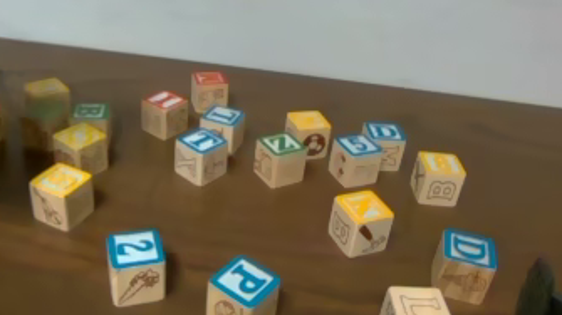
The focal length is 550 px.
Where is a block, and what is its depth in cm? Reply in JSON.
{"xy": [245, 285], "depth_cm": 29.3}
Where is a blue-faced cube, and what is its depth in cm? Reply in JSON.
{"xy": [356, 151], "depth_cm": 42.5}
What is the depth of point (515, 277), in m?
0.361
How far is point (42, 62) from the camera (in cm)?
59.8
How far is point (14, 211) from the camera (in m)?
0.379
